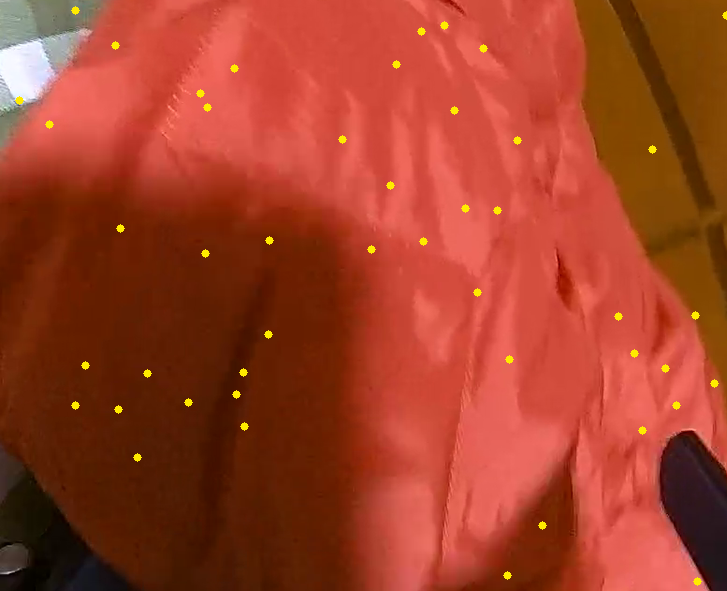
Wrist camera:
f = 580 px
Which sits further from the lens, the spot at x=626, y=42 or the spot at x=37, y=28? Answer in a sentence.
The spot at x=626, y=42 is deeper.
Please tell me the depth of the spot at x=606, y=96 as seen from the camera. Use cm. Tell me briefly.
54 cm, roughly.
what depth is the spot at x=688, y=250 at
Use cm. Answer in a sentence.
I'd say 58 cm.
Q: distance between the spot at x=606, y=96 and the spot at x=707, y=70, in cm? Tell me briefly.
About 11 cm apart.
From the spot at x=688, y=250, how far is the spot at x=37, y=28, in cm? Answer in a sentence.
My estimate is 65 cm.
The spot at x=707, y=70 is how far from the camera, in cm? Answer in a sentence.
It's roughly 47 cm from the lens.
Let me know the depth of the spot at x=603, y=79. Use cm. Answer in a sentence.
The camera is 53 cm from the spot at x=603, y=79.
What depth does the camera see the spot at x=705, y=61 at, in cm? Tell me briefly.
47 cm or so.
